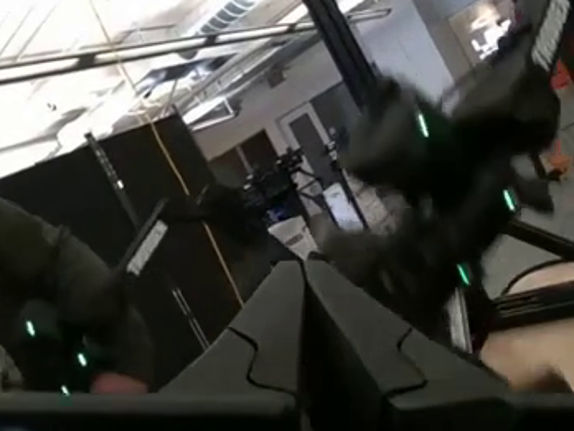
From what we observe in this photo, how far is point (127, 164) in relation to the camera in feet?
8.288

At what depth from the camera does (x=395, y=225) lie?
36.5 cm

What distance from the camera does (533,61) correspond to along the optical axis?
412 millimetres

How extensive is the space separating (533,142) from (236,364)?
37.7 centimetres

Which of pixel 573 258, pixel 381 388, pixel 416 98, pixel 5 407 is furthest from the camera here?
pixel 573 258

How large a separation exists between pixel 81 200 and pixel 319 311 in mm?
2450

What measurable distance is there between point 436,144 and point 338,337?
0.289 metres

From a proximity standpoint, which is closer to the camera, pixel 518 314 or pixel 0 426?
pixel 0 426

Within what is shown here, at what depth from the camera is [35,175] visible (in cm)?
222.8

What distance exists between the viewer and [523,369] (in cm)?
71.2

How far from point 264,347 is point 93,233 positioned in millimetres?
2442

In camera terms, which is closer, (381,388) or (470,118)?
(381,388)

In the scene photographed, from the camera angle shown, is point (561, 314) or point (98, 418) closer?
point (98, 418)

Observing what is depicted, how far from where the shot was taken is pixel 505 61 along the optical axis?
42.4 cm

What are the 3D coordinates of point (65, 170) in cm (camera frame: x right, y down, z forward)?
(-100.3, -20.0, 232.1)

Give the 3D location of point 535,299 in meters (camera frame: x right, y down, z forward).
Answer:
(0.375, 0.127, 0.845)

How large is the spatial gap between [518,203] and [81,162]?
2311 millimetres

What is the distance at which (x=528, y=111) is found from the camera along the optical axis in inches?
14.62

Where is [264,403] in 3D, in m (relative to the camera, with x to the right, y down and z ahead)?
(-0.002, 0.012, 0.035)

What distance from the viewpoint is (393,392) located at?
2.35 inches

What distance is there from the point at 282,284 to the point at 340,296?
1.0 cm

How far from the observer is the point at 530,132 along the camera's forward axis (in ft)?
1.249

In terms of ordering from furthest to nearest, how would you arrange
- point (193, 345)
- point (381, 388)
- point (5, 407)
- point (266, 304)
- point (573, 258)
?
point (193, 345) > point (573, 258) > point (266, 304) > point (381, 388) > point (5, 407)
